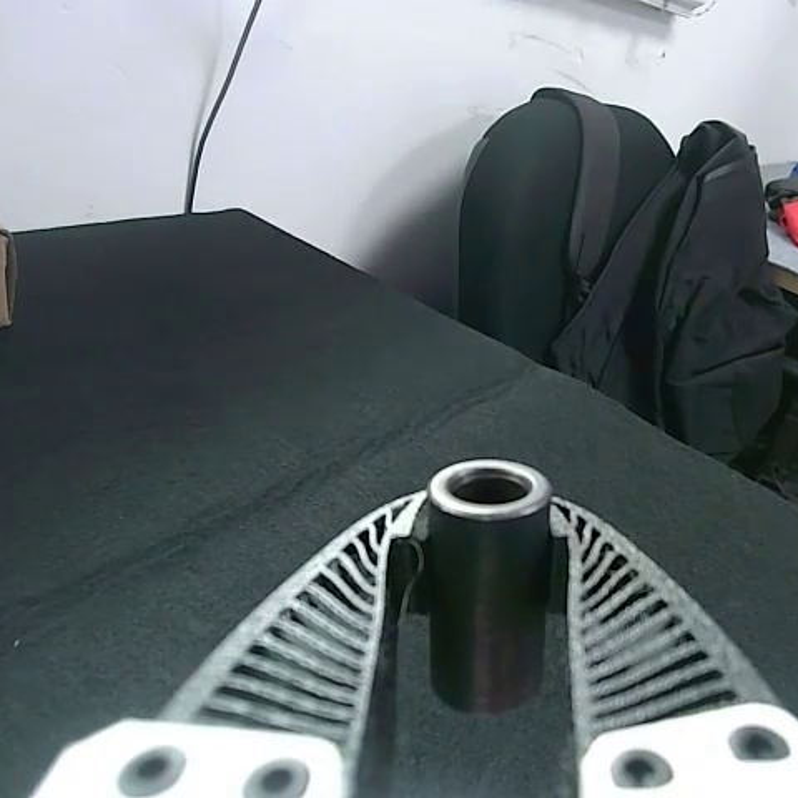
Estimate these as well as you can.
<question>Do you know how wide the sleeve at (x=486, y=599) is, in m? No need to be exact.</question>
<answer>0.02m</answer>
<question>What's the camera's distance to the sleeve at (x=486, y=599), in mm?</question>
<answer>117mm</answer>
